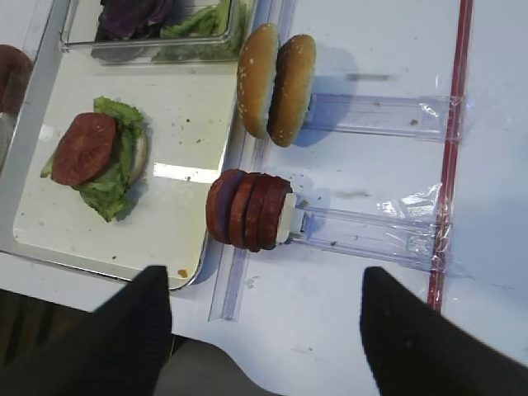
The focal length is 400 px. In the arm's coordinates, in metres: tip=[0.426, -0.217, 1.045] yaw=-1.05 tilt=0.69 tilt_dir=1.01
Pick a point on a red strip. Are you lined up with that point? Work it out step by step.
Red strip: pixel (442, 257)
Going straight down, the gripper lands at: (366, 284)
Gap right in the picture ≈ 0.059 m
Gap up in the picture ≈ 0.021 m
Picture right, in the arm's axes = (cos(yaw), sin(yaw)) = (cos(-1.05), sin(-1.05)) = (0.498, -0.867)
Picture up, in the arm's axes = (-sin(yaw), cos(yaw)) = (0.867, 0.498)
Move = gap right * picture right + gap up * picture up = 0.059 * (0.498, -0.867) + 0.021 * (0.867, 0.498) = (0.048, -0.041) m
Goal = tip + move = (0.426, -0.217) + (0.048, -0.041) = (0.474, -0.258) m
Distance to move = sqrt(0.048^2 + (-0.041)^2) = 0.063 m
Lined up (within 0.02 m)? 0.063 >= 0.02, so no
